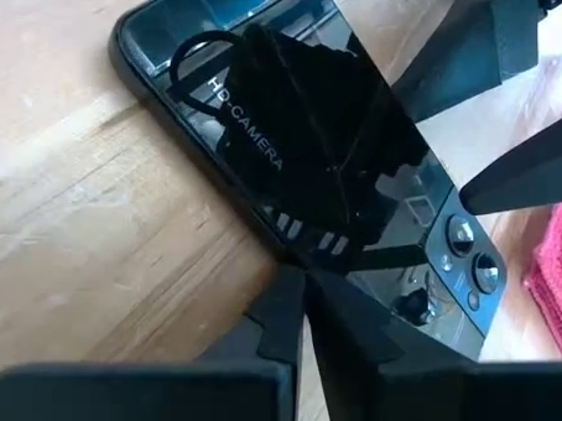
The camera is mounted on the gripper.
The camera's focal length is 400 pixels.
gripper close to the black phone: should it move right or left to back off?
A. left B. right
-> B. right
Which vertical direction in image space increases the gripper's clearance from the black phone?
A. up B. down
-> B. down
